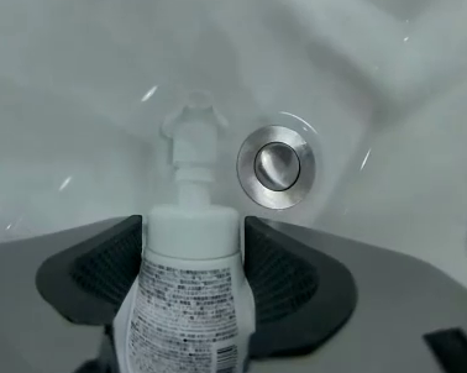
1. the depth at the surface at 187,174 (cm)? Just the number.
7.8
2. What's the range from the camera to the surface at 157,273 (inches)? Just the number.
3.2
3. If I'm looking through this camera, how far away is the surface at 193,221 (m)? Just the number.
0.079
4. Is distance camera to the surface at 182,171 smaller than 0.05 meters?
no
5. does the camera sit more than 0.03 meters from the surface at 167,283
yes
